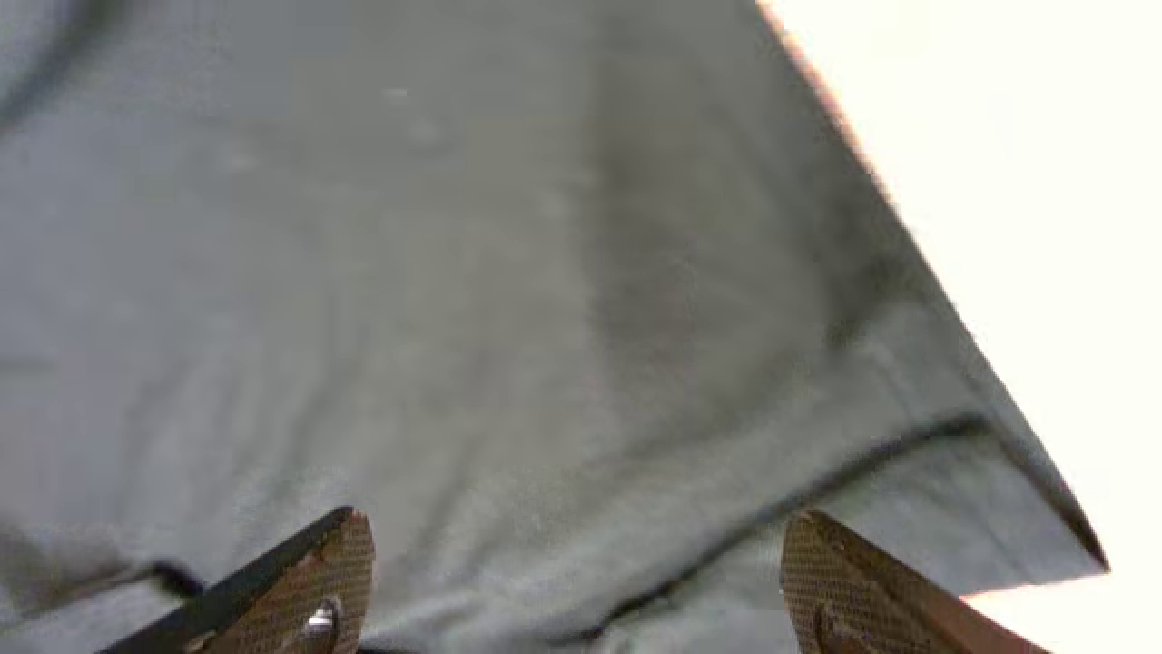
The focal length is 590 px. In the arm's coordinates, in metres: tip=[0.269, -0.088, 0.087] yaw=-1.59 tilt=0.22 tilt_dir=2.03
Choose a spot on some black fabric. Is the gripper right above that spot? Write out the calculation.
Black fabric: pixel (462, 266)
Going straight down, the gripper lands at: (640, 282)
Error right in the picture ~ -0.057 m
Error up in the picture ~ -0.001 m
Picture right, in the arm's axes = (cos(yaw), sin(yaw)) = (cos(-1.59), sin(-1.59)) = (-0.019, -1.000)
Picture up, in the arm's axes = (-sin(yaw), cos(yaw)) = (1.000, -0.019)
Move = error right * picture right + error up * picture up = -0.057 * (-0.019, -1.000) + (-0.001) * (1.000, -0.019) = (0.000, 0.057) m
Target = tip + move = (0.269, -0.088) + (0.000, 0.057) = (0.269, -0.031) m
Distance to move = sqrt(0.000**2 + 0.057**2) = 0.057 m
Lined up (within 0.02 m)? 0.057 >= 0.02, so no
